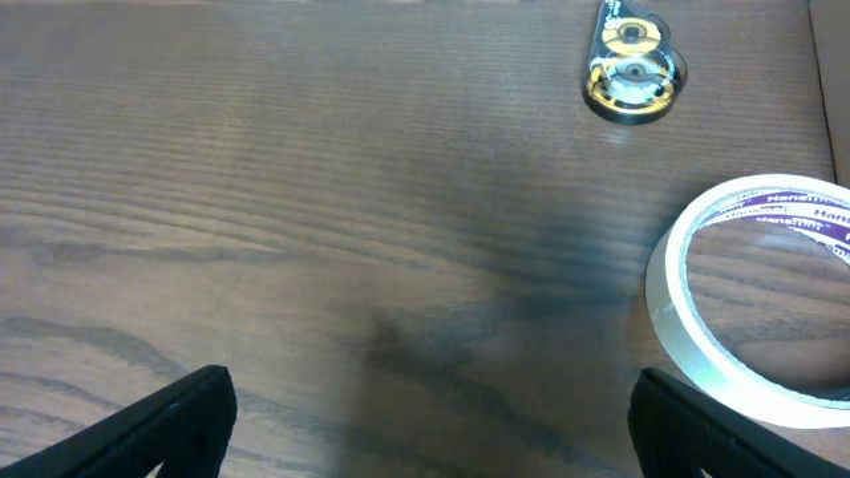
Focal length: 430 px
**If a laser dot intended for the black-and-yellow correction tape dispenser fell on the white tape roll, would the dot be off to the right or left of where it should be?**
right

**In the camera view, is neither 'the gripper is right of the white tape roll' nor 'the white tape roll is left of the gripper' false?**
no

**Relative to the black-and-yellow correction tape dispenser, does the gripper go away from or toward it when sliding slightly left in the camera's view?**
away from

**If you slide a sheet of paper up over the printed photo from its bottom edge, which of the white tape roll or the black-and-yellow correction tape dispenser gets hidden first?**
the white tape roll

